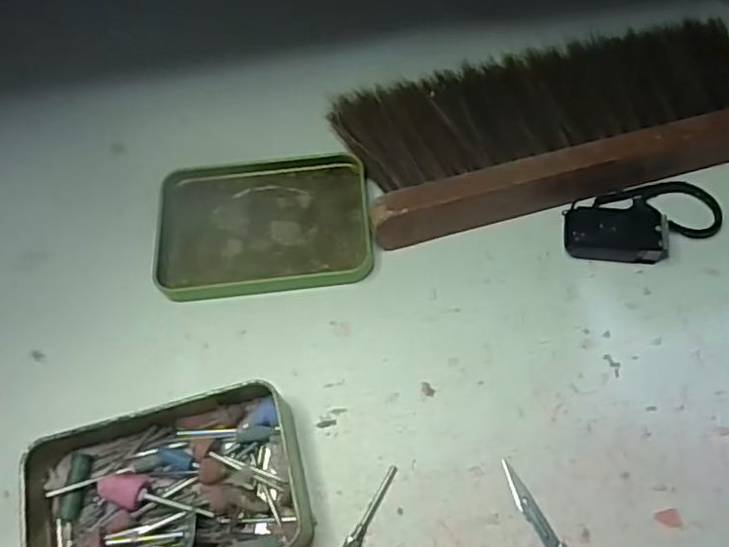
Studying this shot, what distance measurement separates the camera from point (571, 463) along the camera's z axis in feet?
0.788

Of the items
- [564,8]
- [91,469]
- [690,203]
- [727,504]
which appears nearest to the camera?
[727,504]

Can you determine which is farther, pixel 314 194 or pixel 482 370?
pixel 314 194

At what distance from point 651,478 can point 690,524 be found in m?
0.022

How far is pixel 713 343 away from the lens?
10.12 inches

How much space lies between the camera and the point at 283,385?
26.8cm

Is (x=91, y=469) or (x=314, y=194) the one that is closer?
(x=91, y=469)

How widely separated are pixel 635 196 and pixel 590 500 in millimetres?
147

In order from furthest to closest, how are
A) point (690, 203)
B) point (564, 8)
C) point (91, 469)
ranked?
point (564, 8) > point (690, 203) > point (91, 469)

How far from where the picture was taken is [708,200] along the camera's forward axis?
0.288m

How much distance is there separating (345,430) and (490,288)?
91 mm

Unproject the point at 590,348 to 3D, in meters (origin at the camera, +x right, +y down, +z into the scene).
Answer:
(0.100, 0.034, 0.262)

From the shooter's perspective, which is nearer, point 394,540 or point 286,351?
point 394,540

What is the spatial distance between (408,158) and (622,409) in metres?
0.150

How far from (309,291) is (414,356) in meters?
0.057

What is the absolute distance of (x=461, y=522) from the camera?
0.236 metres

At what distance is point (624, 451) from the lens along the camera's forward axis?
24.0 centimetres

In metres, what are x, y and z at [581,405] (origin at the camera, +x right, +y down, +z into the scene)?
(0.092, 0.056, 0.251)

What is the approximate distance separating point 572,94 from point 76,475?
11.08 inches

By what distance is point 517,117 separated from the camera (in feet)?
0.985

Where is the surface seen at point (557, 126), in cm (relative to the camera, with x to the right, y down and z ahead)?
(9.4, -7.2, 29.4)

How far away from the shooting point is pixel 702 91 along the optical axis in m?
0.296

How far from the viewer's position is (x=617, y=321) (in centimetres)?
26.7
